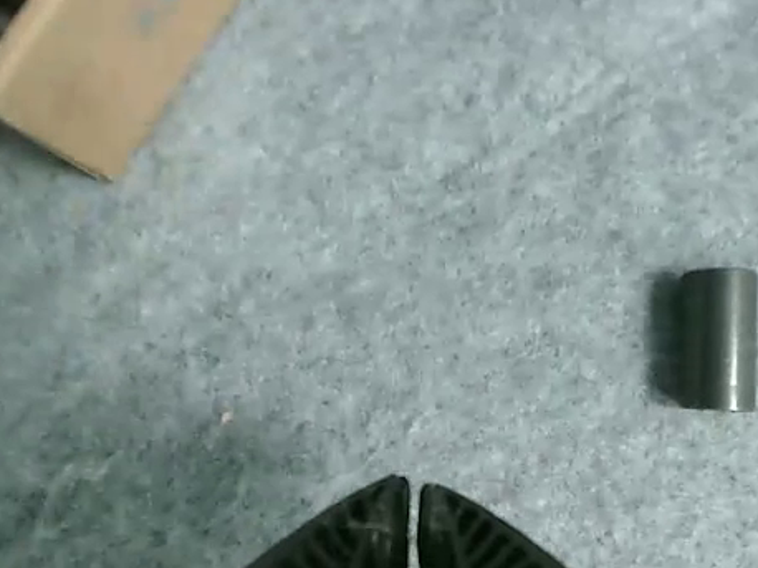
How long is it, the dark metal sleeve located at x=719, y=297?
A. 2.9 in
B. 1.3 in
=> B
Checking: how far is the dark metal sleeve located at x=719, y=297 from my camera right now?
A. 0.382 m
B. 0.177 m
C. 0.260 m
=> B
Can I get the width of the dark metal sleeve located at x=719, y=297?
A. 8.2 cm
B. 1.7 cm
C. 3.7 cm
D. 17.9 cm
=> B
